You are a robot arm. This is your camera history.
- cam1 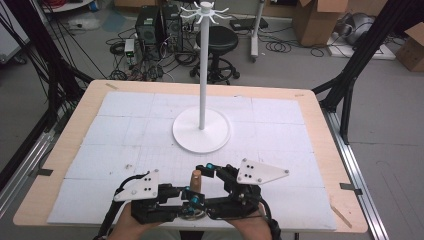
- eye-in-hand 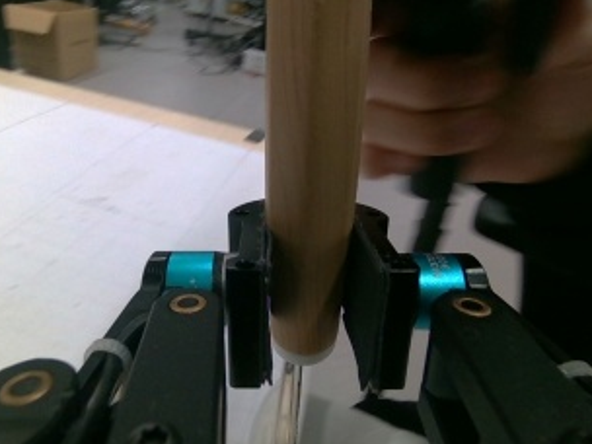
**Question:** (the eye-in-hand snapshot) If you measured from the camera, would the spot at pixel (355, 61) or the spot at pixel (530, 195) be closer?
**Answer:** the spot at pixel (355, 61)

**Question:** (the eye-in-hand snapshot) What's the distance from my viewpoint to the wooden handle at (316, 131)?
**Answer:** 79 millimetres

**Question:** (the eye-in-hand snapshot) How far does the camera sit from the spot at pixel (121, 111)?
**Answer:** 538 millimetres

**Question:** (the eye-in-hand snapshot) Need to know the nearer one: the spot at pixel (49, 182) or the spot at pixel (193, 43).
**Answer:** the spot at pixel (49, 182)

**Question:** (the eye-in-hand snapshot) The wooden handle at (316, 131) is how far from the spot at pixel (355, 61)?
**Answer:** 14 millimetres

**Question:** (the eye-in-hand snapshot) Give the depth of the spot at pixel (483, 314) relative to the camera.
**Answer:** 71 millimetres

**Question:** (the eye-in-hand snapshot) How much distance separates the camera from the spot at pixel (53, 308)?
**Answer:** 256 millimetres

